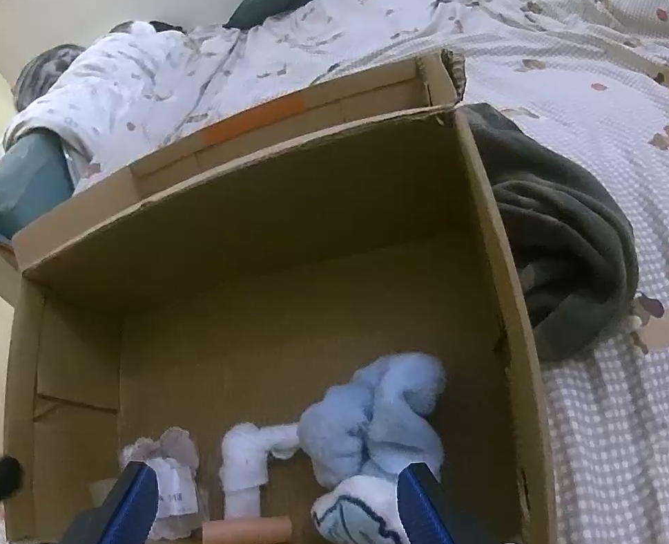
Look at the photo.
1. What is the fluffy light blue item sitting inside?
An open cardboard box
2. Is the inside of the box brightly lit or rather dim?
Rather dim and shadowy
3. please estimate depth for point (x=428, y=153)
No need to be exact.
0.19 metres
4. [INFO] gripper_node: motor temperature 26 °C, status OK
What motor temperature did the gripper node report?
26 °C
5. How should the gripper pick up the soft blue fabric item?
Pinch a raised fold gently, then lift
